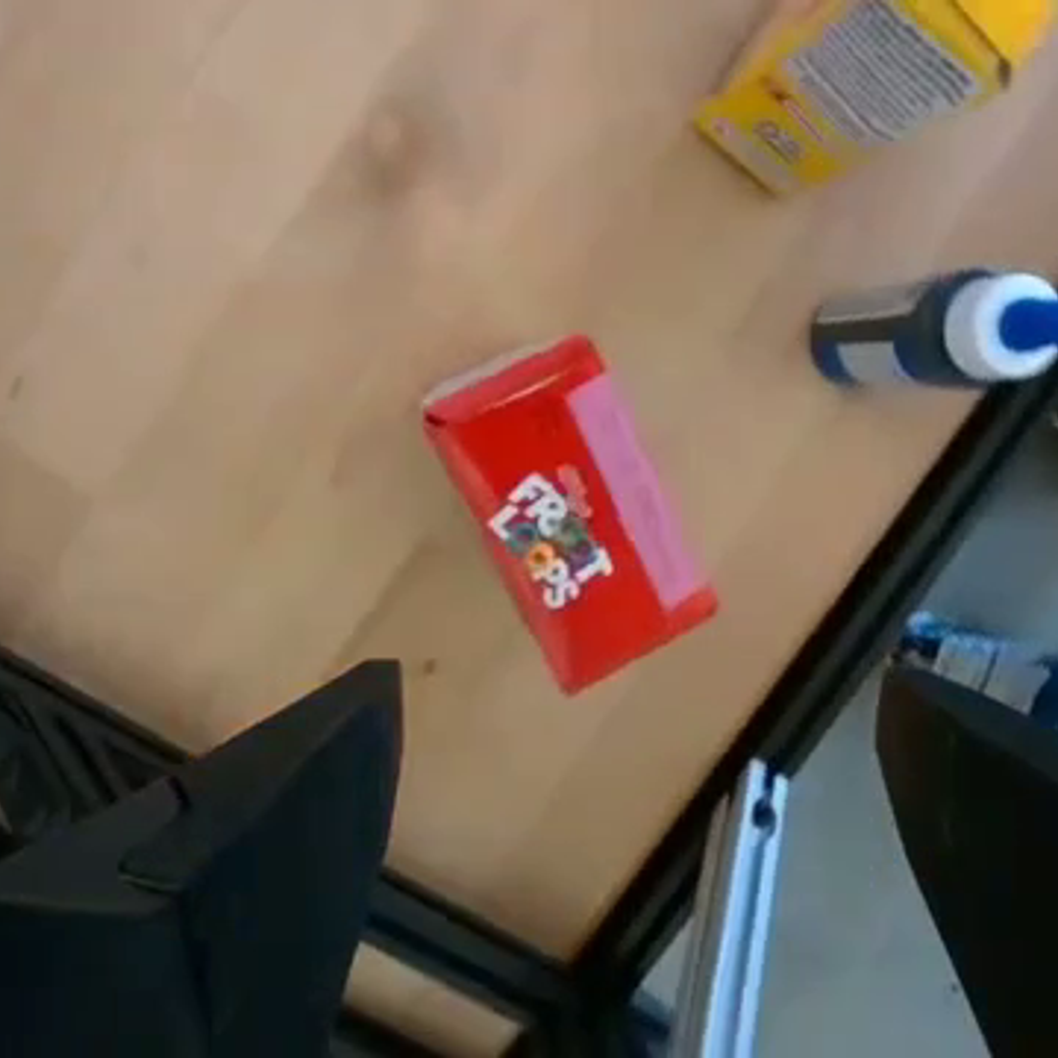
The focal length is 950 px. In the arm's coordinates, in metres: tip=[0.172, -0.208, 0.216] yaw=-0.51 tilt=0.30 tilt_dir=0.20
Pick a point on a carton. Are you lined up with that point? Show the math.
Carton: at (568, 515)
Where the gripper would land: (489, 553)
Offset right in the picture ≈ 0.017 m
Offset up in the picture ≈ 0.008 m
Picture right, in the arm's axes = (cos(yaw), sin(yaw)) = (cos(-0.51), sin(-0.51)) = (0.873, -0.488)
Picture up, in the arm's axes = (-sin(yaw), cos(yaw)) = (0.488, 0.873)
Move = offset right × picture right + offset up × picture up = 0.017 × (0.873, -0.488) + 0.008 × (0.488, 0.873) = (0.019, -0.001) m
New position = tip + move = (0.172, -0.208) + (0.019, -0.001) = (0.191, -0.209) m
Length of the move = √(0.019² + (-0.001)²) = 0.019 m
Lined up (within 0.02 m)? 0.019 < 0.02, so yes
